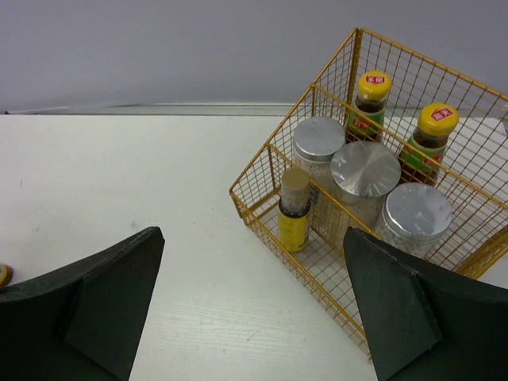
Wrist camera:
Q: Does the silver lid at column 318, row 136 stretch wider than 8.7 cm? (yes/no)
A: No.
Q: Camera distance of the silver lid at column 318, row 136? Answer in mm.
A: 341 mm.
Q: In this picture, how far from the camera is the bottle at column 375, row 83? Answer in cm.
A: 31.6 cm.
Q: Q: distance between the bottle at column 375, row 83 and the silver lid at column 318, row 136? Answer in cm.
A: 7.7 cm.
